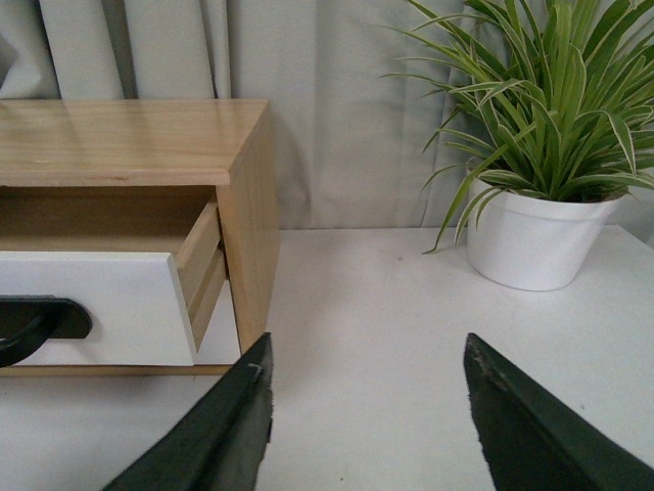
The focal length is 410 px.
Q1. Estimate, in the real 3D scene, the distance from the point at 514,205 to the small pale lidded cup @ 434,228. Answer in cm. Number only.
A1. no small pale lidded cup in this image

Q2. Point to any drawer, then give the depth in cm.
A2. 91,308, 22.1 cm

